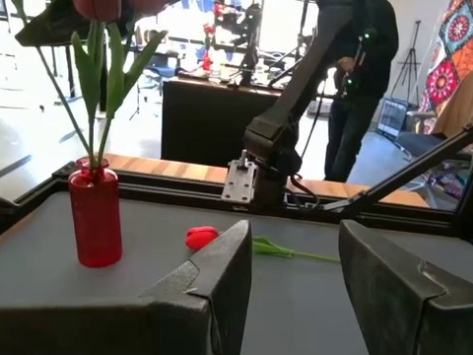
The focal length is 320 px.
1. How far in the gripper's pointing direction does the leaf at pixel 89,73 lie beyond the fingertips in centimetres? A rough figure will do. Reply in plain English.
The axial distance from the jaws to the leaf at pixel 89,73 is 20 centimeters.
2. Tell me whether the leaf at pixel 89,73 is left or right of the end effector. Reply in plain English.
To line up with the leaf at pixel 89,73, the gripper must shift left.
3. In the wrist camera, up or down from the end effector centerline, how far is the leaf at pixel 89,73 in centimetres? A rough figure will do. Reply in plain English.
The gripper-frame vertical offset from the gripper line to the leaf at pixel 89,73 comes out to 5 centimeters up.
